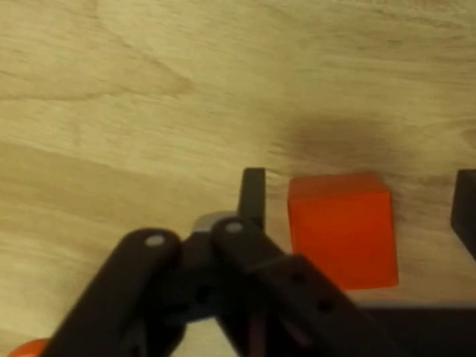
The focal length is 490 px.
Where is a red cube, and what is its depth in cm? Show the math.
Location: (346, 238)
Endpoints: (290, 236), (394, 228)
Size in the image = √((394 - 290)² + (236 - 228)²) = 104 px
Physical size ≈ 3.3 cm
Distance from the camera = focal length × physical size / size in the image = 490 × 3.3 / 104 = 15.5 cm
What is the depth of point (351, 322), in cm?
8.1
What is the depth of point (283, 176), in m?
0.18
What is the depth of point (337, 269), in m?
0.15
